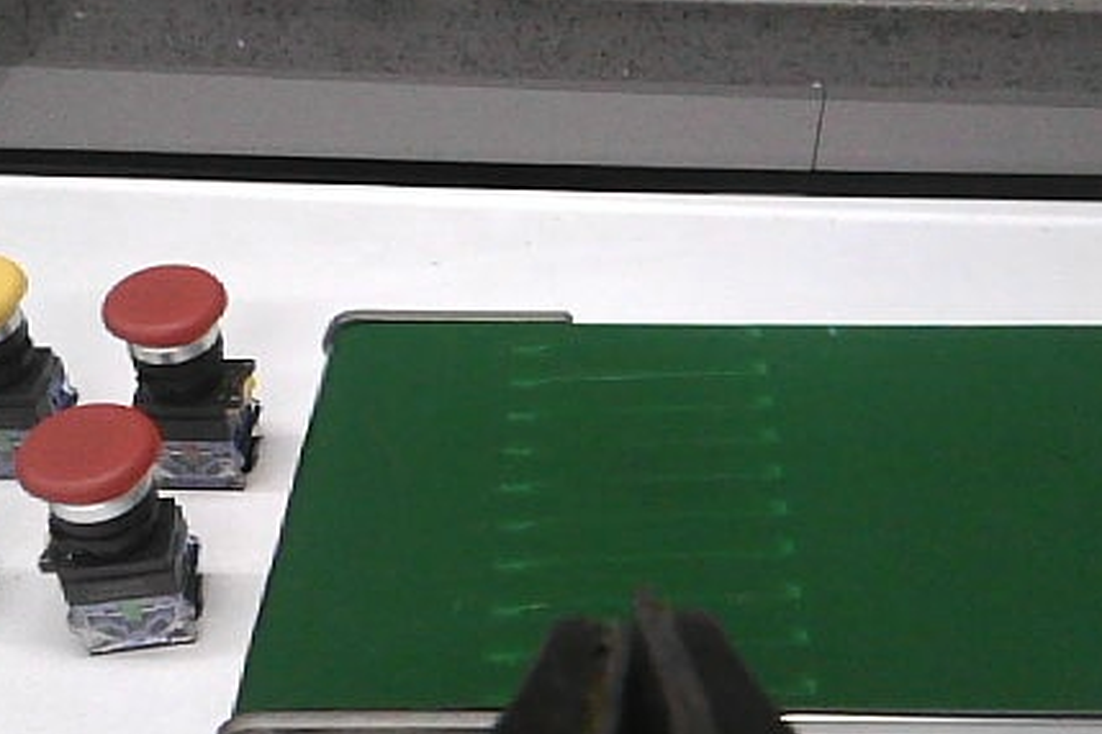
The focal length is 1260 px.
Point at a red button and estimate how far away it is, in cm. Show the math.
Position in the image: (168, 306)
Endpoints: (104, 306), (224, 306)
Span in the image = 224 - 104 = 120 px
True span ≈ 3.7 cm
Depth = focal length · true span / span in the image = 1260 · 3.7 / 120 = 38.9 cm
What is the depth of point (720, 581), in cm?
33.1
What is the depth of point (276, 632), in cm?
31.6
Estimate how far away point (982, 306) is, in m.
0.532
